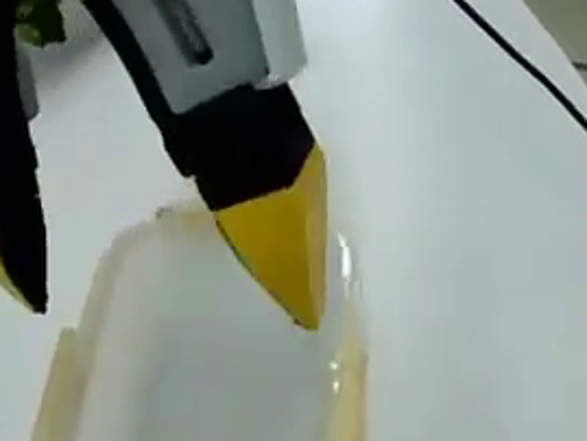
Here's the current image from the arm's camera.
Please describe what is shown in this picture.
A gripper with black and yellow fingertips is positioned over a translucent container on a white surface, with a thin black cable at the upper right and a bit of green at the upper left.

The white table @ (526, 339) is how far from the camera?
About 20.7 cm

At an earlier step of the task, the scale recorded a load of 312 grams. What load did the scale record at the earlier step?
The scale recorded a load of 312 grams.

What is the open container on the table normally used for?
Holding or storing items

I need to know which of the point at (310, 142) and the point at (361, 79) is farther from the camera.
The point at (361, 79)

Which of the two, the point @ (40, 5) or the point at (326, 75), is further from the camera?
The point @ (40, 5)

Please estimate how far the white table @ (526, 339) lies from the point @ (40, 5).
About 58.6 cm

